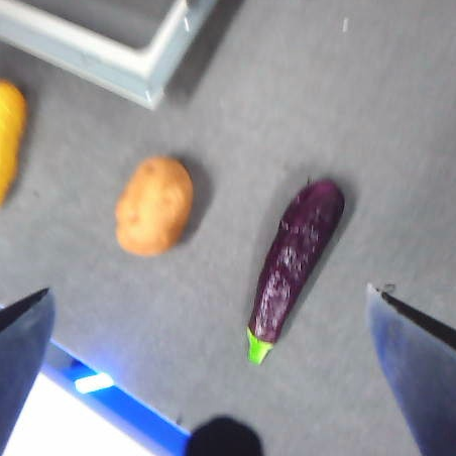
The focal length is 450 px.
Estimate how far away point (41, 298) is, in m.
0.118
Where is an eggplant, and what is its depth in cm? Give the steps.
Position in the image: (296, 256)
Edge pixels: (251, 332), (331, 181)
Span in pixels = sqrt((331 - 251)^2 + (332 - 181)^2) = 171 px
Real span ≈ 14.4 cm
Depth = focal length * real span / span in pixels = 450 * 14.4 / 171 = 37.9 cm
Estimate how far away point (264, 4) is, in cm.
44.7
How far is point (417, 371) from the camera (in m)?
0.106
